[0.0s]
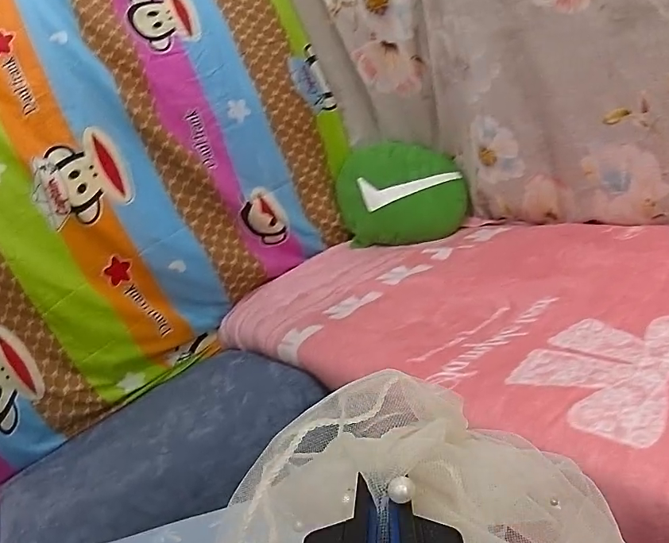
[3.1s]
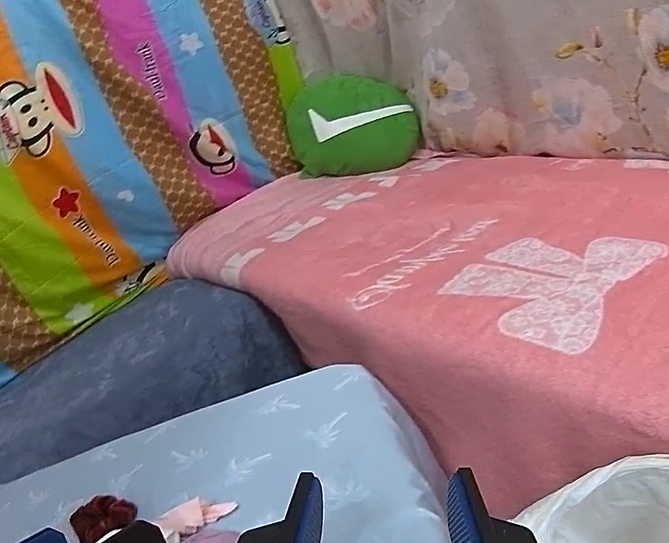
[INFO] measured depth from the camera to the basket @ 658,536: 313 millimeters
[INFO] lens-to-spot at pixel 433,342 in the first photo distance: 728 millimeters
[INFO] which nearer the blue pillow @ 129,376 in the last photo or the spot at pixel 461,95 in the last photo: the blue pillow @ 129,376 in the last photo
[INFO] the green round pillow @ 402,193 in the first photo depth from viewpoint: 1296 millimeters
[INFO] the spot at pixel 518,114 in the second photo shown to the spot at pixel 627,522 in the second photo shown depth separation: 734 millimeters
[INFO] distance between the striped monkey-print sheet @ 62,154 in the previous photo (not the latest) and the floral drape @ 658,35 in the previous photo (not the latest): 1175 millimeters
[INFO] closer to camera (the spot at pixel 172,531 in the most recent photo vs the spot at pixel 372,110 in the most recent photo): the spot at pixel 172,531 in the most recent photo
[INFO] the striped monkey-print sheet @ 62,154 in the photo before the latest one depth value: 916 millimeters
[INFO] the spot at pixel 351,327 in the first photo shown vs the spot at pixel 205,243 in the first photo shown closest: the spot at pixel 351,327 in the first photo shown
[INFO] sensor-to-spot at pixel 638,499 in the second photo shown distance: 315 millimeters
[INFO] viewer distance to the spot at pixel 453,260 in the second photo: 663 millimeters
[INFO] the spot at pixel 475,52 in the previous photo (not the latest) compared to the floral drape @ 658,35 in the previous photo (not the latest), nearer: the floral drape @ 658,35 in the previous photo (not the latest)
